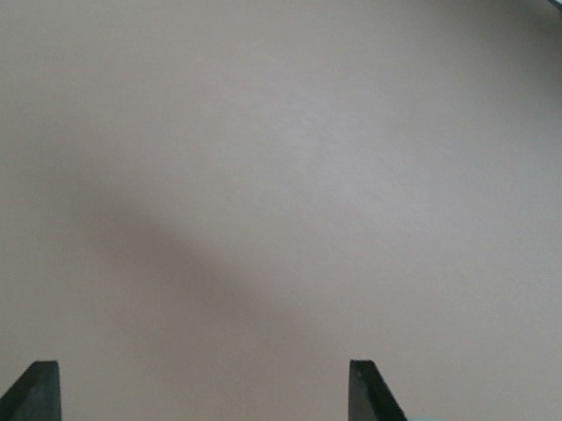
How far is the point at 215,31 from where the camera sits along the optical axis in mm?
491

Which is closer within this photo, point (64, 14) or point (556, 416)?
point (64, 14)

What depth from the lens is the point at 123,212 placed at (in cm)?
50.0

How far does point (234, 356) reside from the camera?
0.516 metres

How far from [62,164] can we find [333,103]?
0.287 meters

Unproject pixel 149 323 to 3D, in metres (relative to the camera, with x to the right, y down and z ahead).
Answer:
(-0.138, 0.118, 0.509)

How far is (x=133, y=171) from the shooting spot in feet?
1.633

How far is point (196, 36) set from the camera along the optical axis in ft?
1.611

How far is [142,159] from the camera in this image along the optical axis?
497 mm

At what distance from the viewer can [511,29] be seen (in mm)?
507

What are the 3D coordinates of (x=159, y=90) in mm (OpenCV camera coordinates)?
(-126, -124, 493)

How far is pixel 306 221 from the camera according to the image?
51.0 cm

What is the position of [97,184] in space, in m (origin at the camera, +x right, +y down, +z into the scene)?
(-0.192, -0.027, 0.497)

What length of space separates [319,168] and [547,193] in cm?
23.2

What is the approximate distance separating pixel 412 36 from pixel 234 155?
218 mm

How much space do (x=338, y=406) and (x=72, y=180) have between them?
36.2 centimetres

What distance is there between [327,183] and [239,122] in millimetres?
110

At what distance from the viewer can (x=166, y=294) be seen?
50.8 cm

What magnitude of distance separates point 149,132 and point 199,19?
5.02 inches

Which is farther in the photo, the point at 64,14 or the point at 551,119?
the point at 551,119

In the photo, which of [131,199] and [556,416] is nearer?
[131,199]
